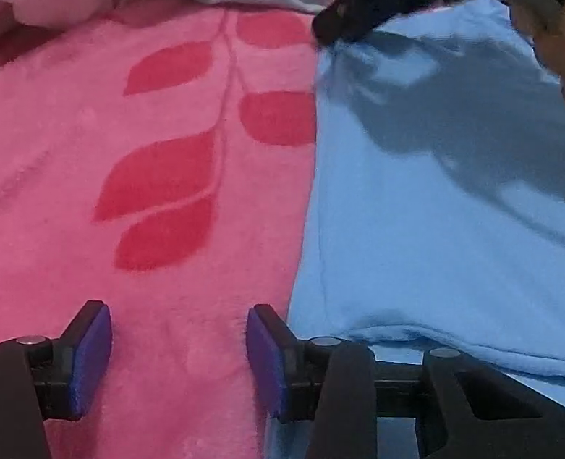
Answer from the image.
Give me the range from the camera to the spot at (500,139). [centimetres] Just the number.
22.4

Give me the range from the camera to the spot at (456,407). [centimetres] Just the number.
8.2

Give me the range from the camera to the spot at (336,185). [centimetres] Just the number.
20.1

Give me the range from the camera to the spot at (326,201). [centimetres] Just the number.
19.5

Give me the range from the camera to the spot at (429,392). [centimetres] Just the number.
9.5

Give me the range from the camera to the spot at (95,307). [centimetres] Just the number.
14.0

